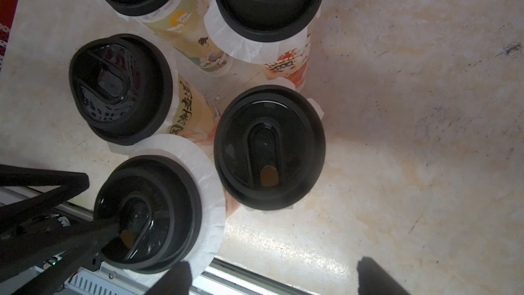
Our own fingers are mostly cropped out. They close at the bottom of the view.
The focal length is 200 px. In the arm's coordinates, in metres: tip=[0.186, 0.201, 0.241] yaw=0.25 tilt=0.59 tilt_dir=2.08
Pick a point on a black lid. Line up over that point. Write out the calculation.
Black lid: pixel (268, 146)
Where the gripper would land: (298, 212)
Offset right in the picture: about -0.012 m
Offset up in the picture: about 0.066 m
Picture right, in the arm's axes = (cos(yaw), sin(yaw)) = (cos(0.25), sin(0.25)) = (0.969, 0.247)
Picture up, in the arm's axes = (-sin(yaw), cos(yaw)) = (-0.247, 0.969)
Move = offset right * picture right + offset up * picture up = -0.012 * (0.969, 0.247) + 0.066 * (-0.247, 0.969) = (-0.028, 0.061) m
Target = tip + move = (0.186, 0.201) + (-0.028, 0.061) = (0.158, 0.262) m
Distance to move = sqrt((-0.028)^2 + 0.061^2) = 0.067 m
Lined up to begin with (within 0.02 m)? 0.067 >= 0.02, so no
